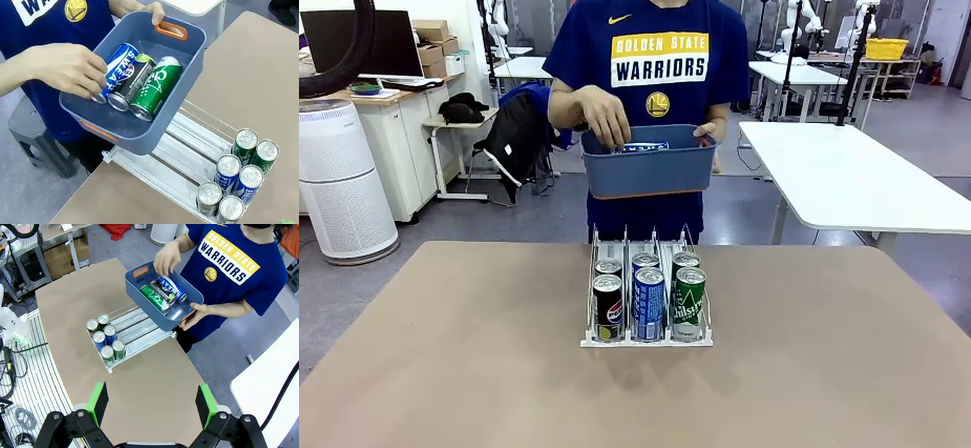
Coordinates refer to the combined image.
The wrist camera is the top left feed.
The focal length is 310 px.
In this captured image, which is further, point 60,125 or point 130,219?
point 60,125

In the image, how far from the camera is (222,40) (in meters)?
0.98

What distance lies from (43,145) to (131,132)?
104.7 cm

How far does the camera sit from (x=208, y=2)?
3.660ft

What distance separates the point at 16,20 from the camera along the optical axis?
0.56 meters

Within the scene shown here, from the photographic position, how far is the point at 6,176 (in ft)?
5.91

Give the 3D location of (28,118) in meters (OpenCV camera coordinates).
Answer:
(-0.631, 0.024, 1.491)

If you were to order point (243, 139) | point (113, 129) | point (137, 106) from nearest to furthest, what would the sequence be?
point (137, 106) < point (113, 129) < point (243, 139)

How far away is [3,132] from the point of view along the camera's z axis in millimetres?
1986

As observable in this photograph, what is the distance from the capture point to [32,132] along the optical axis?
144.6 centimetres

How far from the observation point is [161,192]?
2.401 ft

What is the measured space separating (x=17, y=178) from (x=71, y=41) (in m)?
1.42

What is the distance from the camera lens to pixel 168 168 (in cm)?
76.5

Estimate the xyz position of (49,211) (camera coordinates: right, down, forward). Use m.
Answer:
(-0.604, 0.568, 1.655)

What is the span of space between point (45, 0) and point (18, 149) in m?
1.55

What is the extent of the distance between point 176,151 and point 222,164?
193mm

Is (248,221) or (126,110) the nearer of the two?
(126,110)

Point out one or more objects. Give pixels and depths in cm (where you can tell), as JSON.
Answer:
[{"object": "dispenser", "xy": [179, 145], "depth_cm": 79.3}, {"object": "tub", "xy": [114, 125]}]
